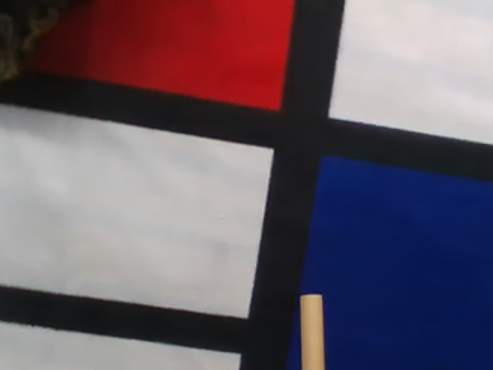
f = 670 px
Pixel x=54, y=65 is 0.000 m above the table.
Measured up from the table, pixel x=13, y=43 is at 0.035 m.
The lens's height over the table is 0.380 m.
